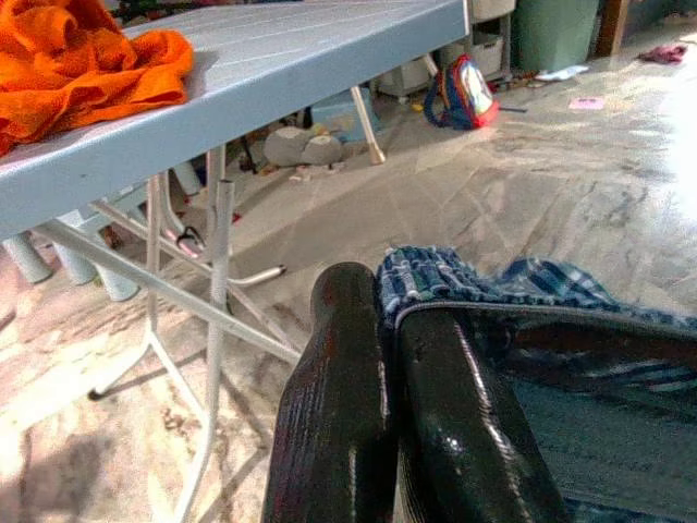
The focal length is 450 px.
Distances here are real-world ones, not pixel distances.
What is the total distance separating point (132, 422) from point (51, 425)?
215 mm

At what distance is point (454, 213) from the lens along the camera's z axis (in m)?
1.43

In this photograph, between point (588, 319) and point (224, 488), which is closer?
point (588, 319)

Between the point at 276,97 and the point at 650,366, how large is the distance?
0.37 meters

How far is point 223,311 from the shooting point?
2.359 feet

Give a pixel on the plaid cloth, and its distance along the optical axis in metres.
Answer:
(436, 272), 0.085 metres

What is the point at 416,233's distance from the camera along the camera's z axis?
4.517ft

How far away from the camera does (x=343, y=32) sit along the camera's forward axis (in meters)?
0.46

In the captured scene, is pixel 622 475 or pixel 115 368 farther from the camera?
pixel 115 368

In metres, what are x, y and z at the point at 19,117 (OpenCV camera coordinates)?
(-0.245, -0.105, 0.320)

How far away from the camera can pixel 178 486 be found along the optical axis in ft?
2.84

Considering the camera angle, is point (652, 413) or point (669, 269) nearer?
point (652, 413)

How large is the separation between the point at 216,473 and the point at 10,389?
0.70 meters

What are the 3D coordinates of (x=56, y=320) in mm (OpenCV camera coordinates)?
(-925, 186, 1359)

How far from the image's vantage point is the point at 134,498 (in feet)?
2.83

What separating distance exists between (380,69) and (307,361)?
0.45m

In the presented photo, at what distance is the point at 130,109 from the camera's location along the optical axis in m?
0.35

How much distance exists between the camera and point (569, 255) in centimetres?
118.9
